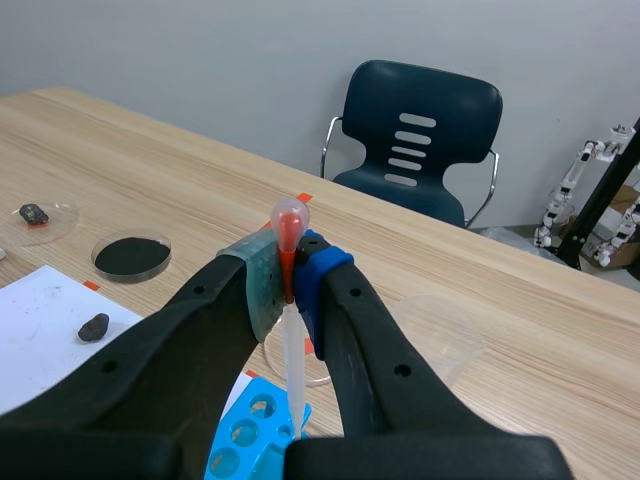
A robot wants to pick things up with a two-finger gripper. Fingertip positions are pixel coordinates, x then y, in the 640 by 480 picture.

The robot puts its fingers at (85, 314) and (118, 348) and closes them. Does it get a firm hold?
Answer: Yes

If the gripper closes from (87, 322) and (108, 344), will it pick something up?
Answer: Yes

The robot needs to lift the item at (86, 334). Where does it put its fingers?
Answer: [[76, 317], [120, 348]]

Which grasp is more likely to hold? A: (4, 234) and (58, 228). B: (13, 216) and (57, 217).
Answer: B

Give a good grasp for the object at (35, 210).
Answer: [[8, 220], [60, 215]]

